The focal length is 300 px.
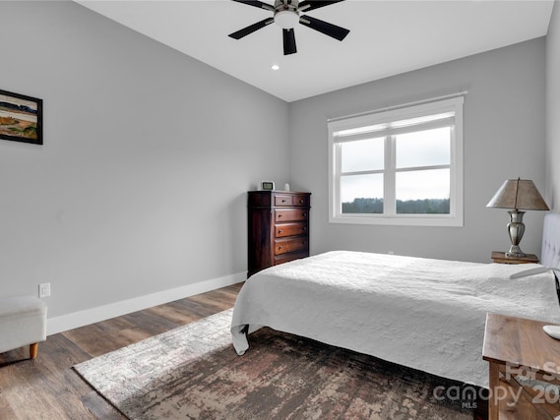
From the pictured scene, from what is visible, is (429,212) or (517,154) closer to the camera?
(517,154)

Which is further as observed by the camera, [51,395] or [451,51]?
[451,51]

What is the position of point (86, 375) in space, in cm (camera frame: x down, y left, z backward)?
(103, 120, -192)

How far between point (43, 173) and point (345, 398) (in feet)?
9.14

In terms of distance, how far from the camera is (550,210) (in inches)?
108

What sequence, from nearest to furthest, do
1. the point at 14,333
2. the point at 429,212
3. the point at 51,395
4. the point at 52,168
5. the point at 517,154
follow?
the point at 51,395 → the point at 14,333 → the point at 52,168 → the point at 517,154 → the point at 429,212

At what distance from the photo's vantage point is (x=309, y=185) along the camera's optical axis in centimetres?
488

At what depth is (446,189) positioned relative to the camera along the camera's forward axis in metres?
3.71

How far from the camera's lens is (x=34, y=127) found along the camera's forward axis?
2.48m

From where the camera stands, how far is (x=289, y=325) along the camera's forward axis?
6.58 ft

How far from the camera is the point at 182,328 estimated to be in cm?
265

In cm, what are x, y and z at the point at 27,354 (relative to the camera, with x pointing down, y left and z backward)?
(103, 180, -222)

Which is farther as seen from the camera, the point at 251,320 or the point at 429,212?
the point at 429,212

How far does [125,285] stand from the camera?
3065mm

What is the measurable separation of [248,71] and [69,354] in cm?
352

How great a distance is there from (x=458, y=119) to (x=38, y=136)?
421 centimetres

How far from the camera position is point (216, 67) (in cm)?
387

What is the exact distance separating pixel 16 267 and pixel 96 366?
3.53ft

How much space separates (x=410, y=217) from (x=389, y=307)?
8.36 ft

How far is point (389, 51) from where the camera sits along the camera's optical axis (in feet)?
11.0

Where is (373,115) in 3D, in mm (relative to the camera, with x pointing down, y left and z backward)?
(-1318, -1310, -4131)

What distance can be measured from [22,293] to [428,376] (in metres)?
3.00

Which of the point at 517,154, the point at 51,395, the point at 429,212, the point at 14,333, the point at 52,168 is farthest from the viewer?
the point at 429,212
